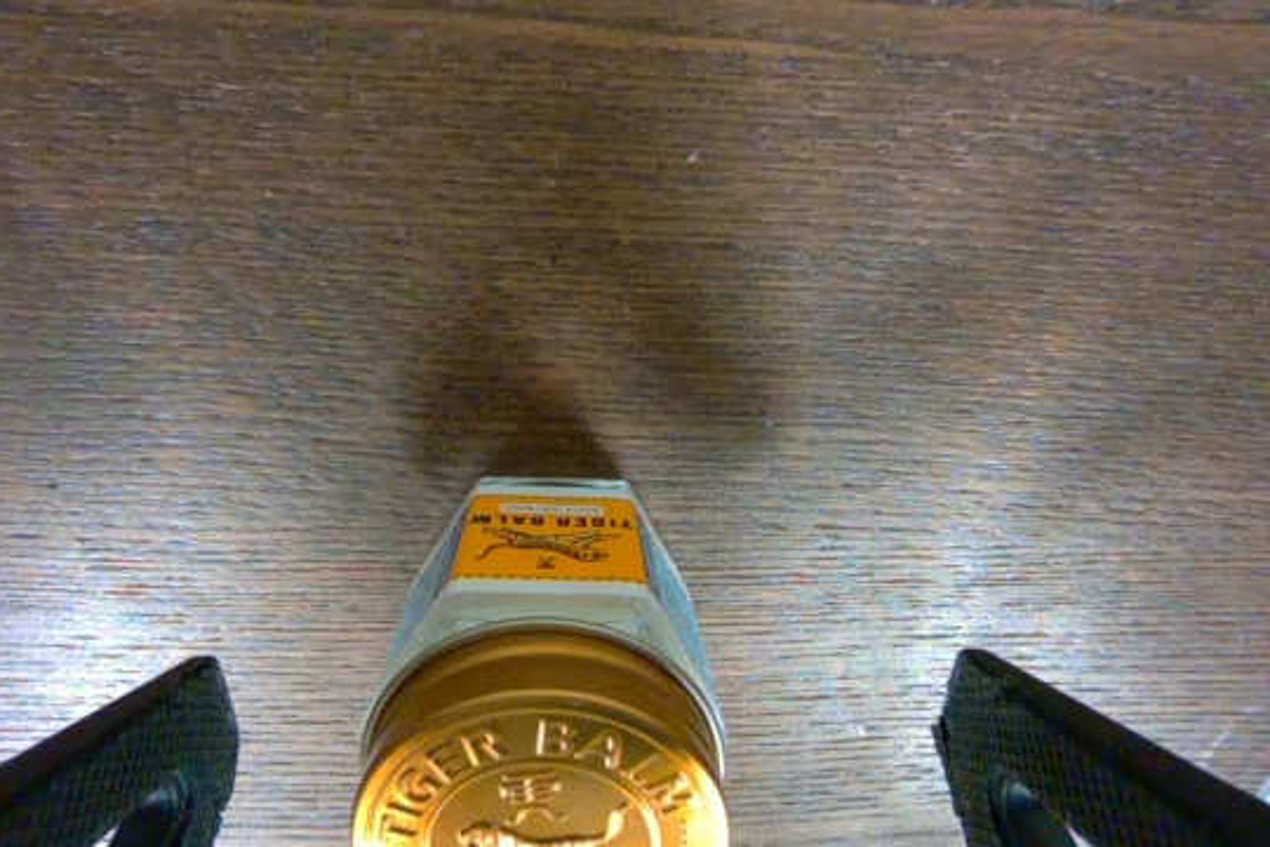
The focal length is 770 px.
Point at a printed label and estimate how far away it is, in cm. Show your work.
Position in the image: (537, 537)
Edges: (461, 534), (642, 540)
Size in pixels = √((642 - 461)² + (540 - 534)²) = 181 px
Actual size ≈ 2.4 cm
Distance from the camera = focal length × actual size / size in pixels = 770 × 2.4 / 181 = 10.2 cm
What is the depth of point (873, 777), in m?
0.143
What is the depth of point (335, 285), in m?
0.112
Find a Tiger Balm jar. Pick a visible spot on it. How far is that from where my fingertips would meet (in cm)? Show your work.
Where the fingertips would meet: pixel (586, 696), depth ≈ 9.5 cm
Tiger Balm jar: pixel (542, 730), depth ≈ 7.4 cm
Ahead = object depth - fingertip depth = 7.4 - 9.5 = -2.1 cm
Right of the fingertips ≈ -0.4 cm
Down from the fingertips ≈ -0.4 cm
Straight-line distance = √(ahead² + right² + down²) = √((-2.1)² + (-0.4)² + (-0.4)²) = 2.2 cm
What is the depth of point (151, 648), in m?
0.132
